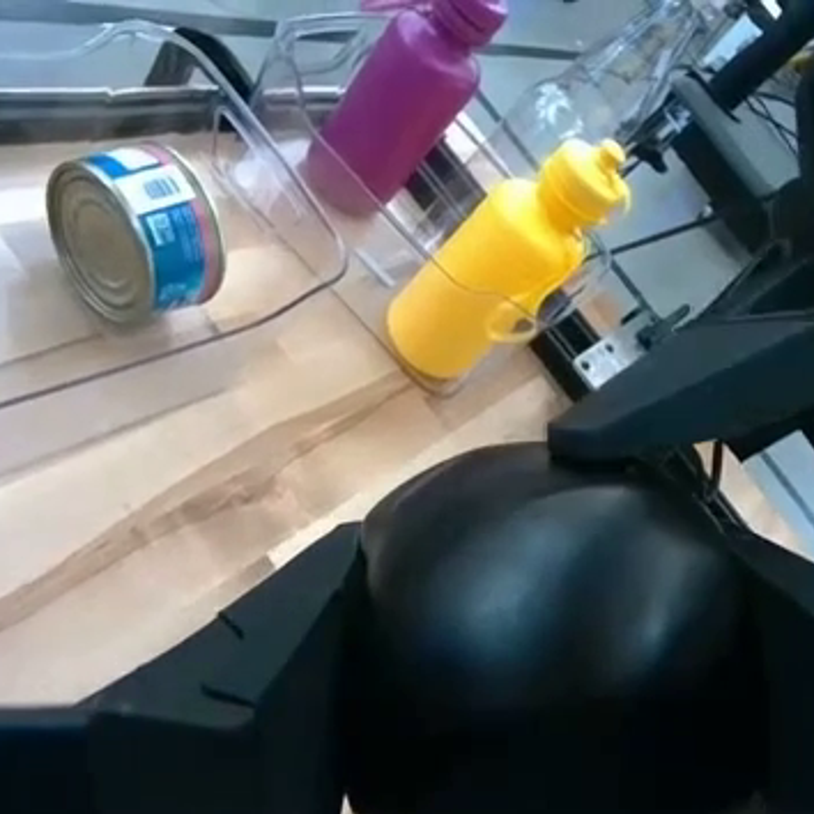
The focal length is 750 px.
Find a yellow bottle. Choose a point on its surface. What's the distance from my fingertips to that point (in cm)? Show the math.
Where the fingertips would meet: at (546, 550), depth: about 11.0 cm
Yellow bottle: at (463, 309), depth: about 48.0 cm
Ahead = object depth - fingertip depth = 48.0 - 11.0 = 37.0 cm
Right of the fingertips: about -1.9 cm
Down from the fingertips: about -9.1 cm
Distance = sqrt(ahead^2 + right^2 + down^2) = sqrt(37.0^2 + (-1.9)^2 + (-9.1)^2) = 38.1 cm
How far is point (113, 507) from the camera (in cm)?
34.5
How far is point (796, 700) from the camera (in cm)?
8.0
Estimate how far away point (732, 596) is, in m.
0.086
